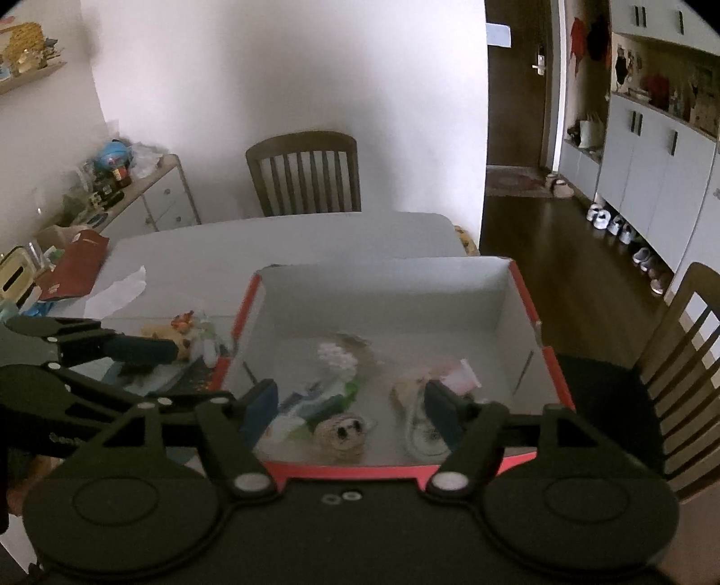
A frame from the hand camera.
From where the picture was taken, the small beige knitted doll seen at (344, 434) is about 26.9 centimeters away.
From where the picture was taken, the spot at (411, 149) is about 117.3 centimeters away.
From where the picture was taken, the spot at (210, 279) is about 54.2 centimeters away.
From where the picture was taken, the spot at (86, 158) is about 96.9 centimeters away.
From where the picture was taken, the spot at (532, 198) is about 218.2 centimeters away.
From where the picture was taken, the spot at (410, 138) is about 114.0 centimeters away.
